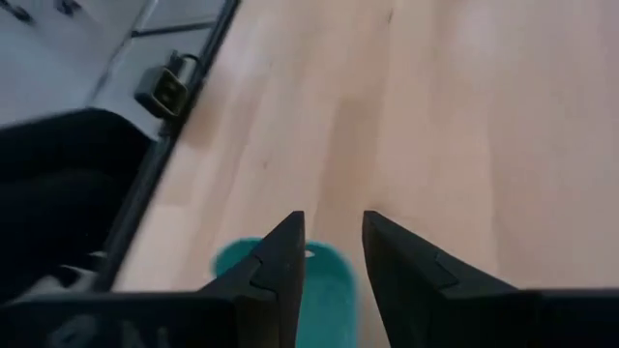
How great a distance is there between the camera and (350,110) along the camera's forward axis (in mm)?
334

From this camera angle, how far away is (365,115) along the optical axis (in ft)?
1.069

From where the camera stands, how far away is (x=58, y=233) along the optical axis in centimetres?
61.8

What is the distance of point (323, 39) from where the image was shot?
15.74 inches

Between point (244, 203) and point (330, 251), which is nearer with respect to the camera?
point (330, 251)

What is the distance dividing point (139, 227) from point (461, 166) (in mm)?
329

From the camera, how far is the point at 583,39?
0.298 m

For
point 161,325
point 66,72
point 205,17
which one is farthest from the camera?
point 66,72

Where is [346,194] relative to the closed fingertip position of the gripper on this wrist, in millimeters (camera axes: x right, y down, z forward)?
(26, 3, 180)

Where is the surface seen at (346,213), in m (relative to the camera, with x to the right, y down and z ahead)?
(0.035, 0.037, 0.280)

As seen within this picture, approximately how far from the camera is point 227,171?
0.340 m

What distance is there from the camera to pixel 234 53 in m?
0.438

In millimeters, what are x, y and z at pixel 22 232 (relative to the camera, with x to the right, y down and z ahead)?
(-539, 116, 589)

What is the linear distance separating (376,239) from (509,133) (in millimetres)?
245

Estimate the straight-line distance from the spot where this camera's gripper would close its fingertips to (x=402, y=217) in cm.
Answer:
17.2

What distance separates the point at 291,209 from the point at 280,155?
2.51 inches

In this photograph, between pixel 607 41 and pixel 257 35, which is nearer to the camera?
pixel 607 41

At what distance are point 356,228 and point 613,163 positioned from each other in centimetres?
20.5

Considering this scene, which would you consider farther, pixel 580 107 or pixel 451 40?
pixel 451 40

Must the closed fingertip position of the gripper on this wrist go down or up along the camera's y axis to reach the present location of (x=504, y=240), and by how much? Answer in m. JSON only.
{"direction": "down", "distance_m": 0.034}

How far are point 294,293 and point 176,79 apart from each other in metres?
0.382

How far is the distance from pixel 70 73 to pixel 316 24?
94.47 inches

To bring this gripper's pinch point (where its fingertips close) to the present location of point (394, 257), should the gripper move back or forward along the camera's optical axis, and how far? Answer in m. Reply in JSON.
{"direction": "back", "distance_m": 0.028}

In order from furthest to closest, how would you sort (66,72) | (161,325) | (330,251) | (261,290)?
(66,72) → (330,251) → (261,290) → (161,325)

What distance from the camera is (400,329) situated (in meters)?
0.078

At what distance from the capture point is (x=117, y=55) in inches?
81.55

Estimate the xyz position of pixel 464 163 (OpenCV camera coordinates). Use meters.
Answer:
(0.137, -0.007, 0.272)
